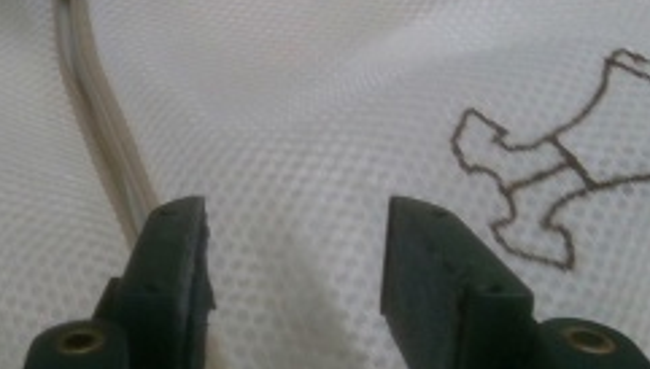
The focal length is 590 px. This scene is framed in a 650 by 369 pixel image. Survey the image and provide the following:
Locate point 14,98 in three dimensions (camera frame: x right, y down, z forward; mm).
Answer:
(-111, -31, 197)

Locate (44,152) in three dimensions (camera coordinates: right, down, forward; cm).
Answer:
(-9.3, -1.1, 18.4)

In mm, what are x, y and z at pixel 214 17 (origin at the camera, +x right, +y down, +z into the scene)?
(-44, -65, 226)

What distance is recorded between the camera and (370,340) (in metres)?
0.145

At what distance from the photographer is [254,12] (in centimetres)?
23.0

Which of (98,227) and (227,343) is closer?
(227,343)

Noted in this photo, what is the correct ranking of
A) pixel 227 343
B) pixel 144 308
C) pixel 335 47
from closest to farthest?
1. pixel 144 308
2. pixel 227 343
3. pixel 335 47

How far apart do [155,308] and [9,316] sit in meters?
0.102

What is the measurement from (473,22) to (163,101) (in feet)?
0.392

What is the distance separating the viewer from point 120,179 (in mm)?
178

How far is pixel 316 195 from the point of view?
0.534 ft

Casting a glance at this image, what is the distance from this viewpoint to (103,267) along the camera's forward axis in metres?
0.158

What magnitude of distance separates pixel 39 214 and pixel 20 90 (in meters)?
0.058

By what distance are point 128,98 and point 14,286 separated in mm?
76

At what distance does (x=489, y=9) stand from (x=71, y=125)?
0.531ft

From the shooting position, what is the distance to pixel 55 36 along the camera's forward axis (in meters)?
0.213

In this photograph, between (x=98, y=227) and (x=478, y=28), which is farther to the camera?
(x=478, y=28)

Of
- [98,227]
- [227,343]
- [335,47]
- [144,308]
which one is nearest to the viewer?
[144,308]

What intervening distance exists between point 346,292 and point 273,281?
19 millimetres

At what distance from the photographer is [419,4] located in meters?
0.236

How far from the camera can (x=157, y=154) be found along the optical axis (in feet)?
0.592

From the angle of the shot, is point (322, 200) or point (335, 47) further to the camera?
point (335, 47)

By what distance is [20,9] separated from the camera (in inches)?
8.62
